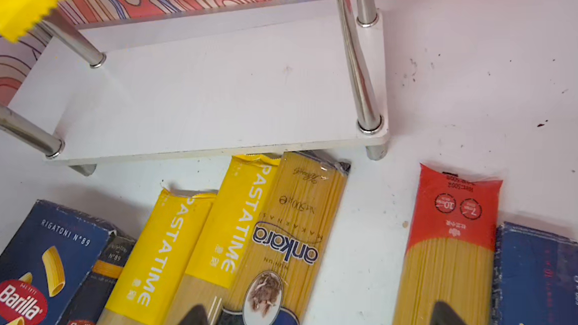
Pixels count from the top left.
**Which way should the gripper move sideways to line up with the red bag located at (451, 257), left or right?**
Right

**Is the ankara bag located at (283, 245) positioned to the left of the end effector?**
Yes

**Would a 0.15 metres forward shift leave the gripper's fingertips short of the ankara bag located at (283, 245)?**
Yes

